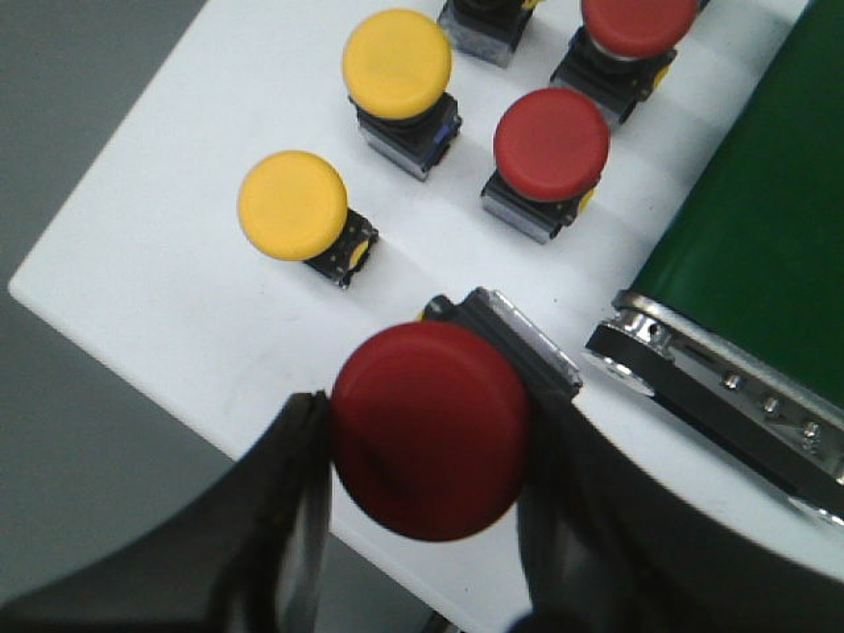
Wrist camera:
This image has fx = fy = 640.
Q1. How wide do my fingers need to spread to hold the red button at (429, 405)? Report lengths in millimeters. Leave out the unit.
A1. 35

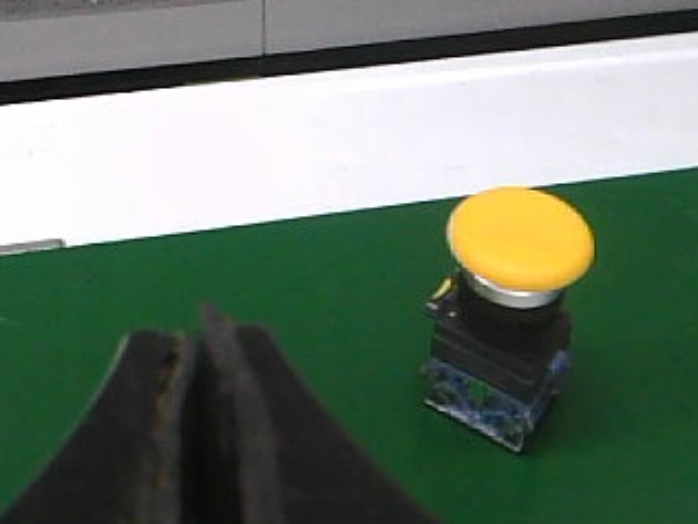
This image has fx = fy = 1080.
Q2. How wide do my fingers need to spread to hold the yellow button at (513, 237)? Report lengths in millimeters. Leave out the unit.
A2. 39

